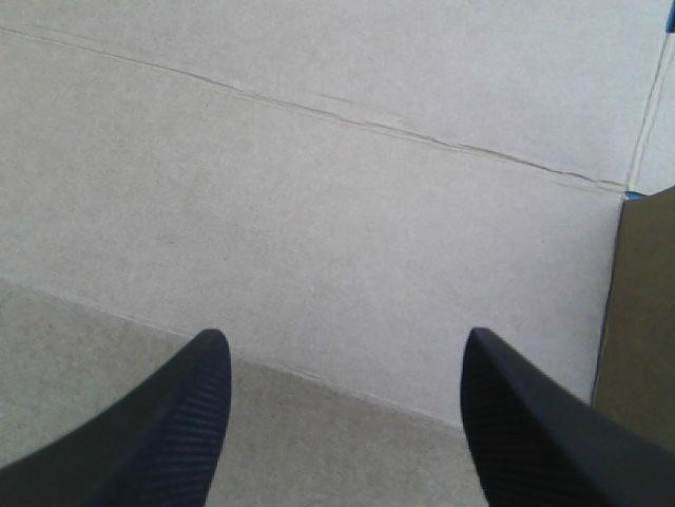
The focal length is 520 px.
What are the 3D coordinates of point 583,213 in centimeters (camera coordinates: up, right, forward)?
(0.6, 9.6, 20.3)

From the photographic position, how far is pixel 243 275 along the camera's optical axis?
0.710 ft

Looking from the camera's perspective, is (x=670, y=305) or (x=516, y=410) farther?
(x=670, y=305)

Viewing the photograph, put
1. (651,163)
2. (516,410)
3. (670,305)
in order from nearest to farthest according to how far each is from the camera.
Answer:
(516,410), (670,305), (651,163)

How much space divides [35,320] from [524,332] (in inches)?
7.99

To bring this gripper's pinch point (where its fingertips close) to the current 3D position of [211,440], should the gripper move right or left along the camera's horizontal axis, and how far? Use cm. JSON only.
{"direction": "left", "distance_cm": 2.7}

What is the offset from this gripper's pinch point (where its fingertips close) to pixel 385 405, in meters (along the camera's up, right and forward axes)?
(-0.038, 0.018, 0.087)

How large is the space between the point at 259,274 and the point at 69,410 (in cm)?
10.0

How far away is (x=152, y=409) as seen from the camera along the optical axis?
0.09 metres

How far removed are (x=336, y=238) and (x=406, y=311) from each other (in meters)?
0.04

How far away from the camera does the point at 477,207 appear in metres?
0.21

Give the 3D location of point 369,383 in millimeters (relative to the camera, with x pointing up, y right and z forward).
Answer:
(-62, 13, 210)

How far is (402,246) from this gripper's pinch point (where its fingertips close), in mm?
94

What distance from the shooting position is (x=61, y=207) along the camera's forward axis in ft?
0.73

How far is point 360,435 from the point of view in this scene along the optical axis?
0.689 ft

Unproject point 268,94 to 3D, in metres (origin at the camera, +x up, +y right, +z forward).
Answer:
(0.056, -0.028, 0.216)

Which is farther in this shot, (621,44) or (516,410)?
(621,44)

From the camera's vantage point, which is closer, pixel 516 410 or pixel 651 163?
pixel 516 410

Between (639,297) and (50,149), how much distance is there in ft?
0.78

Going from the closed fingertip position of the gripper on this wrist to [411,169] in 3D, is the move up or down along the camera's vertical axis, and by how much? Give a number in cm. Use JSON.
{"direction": "up", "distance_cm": 5.6}

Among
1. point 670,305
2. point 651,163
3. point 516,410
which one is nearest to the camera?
point 516,410

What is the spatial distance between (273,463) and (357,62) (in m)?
0.17

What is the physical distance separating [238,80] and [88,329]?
0.12 m

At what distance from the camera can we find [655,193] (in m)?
0.18

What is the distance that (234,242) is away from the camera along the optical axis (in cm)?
21.7

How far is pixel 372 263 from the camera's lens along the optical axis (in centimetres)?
21.1

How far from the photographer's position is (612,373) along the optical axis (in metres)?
0.19
